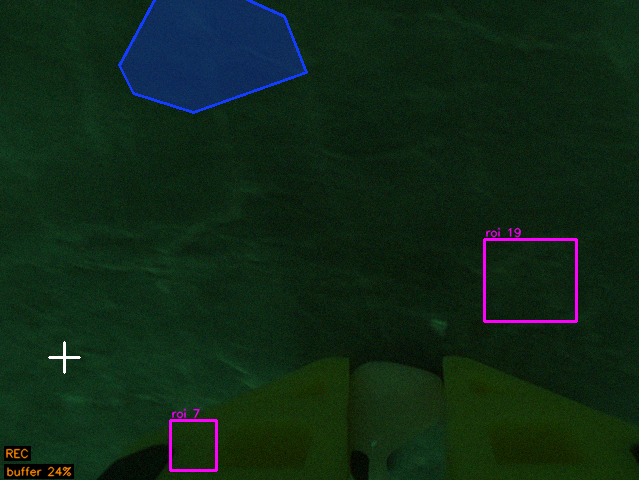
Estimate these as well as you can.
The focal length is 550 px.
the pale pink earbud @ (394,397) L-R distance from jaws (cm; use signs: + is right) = -0.1
